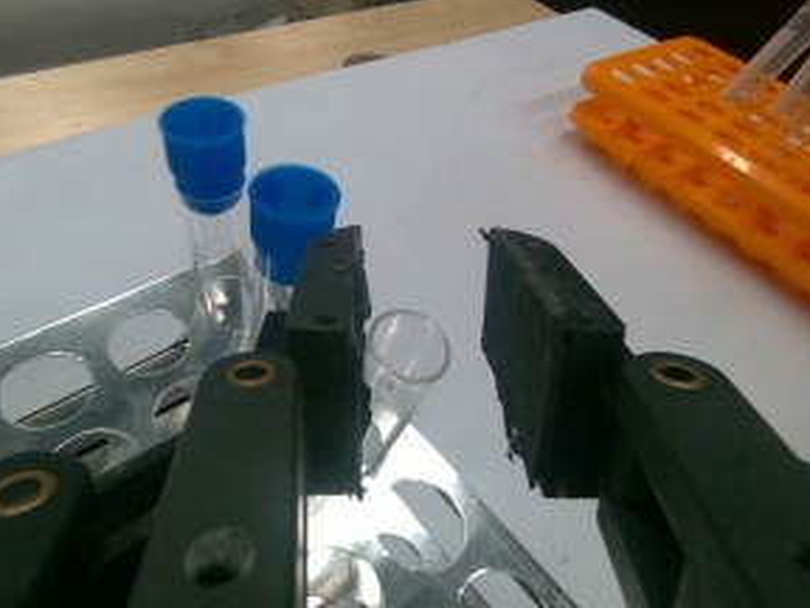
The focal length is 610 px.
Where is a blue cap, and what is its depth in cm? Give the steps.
Pixel: (203, 122)
Edge pixels: (201, 97), (201, 212)
Size in the image = 212 − 97 = 115 px
Real size ≈ 2.3 cm
Depth = focal length × real size / size in the image = 610 × 2.3 / 115 = 12.2 cm
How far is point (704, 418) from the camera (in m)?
0.063
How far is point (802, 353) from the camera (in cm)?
28.5
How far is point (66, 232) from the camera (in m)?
0.261
